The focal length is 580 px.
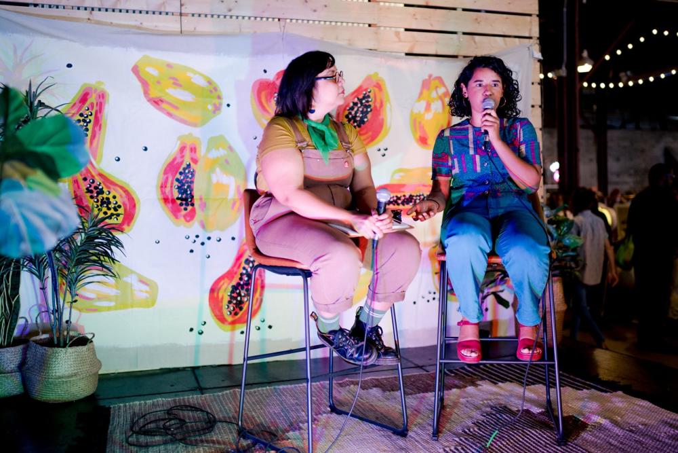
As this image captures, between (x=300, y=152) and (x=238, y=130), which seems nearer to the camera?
(x=300, y=152)

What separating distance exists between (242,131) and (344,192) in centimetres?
129

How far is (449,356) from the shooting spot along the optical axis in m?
3.71

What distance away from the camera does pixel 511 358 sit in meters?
3.69

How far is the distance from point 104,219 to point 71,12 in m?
1.24

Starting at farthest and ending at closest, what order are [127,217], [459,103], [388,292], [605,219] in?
[605,219] → [127,217] → [459,103] → [388,292]

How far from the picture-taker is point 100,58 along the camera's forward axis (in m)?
3.27

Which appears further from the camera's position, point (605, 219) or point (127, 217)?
point (605, 219)

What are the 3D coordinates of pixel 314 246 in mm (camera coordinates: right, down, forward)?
(-91, 74, 2189)

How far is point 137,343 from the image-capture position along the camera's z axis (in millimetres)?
3426

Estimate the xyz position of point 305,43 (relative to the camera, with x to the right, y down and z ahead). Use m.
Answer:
(-0.21, -1.15, 3.65)

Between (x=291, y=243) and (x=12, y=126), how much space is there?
1.13m

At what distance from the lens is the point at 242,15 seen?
3584mm

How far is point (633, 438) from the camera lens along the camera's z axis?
2.41m

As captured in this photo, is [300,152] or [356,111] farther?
[356,111]

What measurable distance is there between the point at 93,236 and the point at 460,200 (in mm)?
1871

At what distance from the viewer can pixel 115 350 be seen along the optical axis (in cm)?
339

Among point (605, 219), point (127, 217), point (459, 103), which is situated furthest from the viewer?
point (605, 219)

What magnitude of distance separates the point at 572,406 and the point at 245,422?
5.10ft

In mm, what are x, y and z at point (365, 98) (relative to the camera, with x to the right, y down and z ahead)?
(171, -842, 3814)

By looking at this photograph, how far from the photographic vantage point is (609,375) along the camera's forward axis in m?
3.36

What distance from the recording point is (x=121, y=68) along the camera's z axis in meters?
3.32

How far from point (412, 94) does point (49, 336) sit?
8.69ft
